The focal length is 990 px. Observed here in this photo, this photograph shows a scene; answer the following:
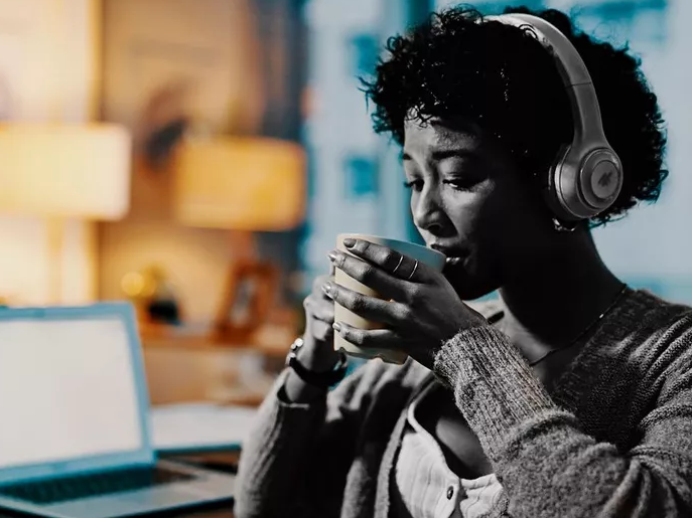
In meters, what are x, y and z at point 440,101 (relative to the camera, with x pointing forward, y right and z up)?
(1.01, 0.10, 0.16)

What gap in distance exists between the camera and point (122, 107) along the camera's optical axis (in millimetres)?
3249

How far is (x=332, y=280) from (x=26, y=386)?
0.45 meters

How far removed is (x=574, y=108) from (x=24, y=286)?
2.49 metres

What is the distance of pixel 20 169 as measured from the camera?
8.99 ft

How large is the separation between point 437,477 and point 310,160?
8.88ft

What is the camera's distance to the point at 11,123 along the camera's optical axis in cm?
304

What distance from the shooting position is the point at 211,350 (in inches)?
109

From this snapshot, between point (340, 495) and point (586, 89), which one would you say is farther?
point (340, 495)

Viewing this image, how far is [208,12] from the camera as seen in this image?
3.46m

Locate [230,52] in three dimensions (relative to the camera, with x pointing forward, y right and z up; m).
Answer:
(3.51, -0.41, 0.73)

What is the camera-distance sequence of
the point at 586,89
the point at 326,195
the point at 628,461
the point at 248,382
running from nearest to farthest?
1. the point at 628,461
2. the point at 586,89
3. the point at 248,382
4. the point at 326,195

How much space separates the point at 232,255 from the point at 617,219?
2.53 m

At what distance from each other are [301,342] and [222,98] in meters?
2.41

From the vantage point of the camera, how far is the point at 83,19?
3.16 m

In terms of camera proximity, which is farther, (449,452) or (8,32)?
(8,32)

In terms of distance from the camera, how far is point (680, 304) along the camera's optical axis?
1.07 meters

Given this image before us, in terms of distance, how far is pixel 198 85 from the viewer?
135 inches

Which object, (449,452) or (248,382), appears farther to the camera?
(248,382)

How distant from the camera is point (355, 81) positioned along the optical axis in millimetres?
1226

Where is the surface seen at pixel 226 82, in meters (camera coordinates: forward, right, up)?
(3.50, -0.42, 0.62)

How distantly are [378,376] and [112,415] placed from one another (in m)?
0.36

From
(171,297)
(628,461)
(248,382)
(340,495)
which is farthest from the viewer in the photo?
(171,297)
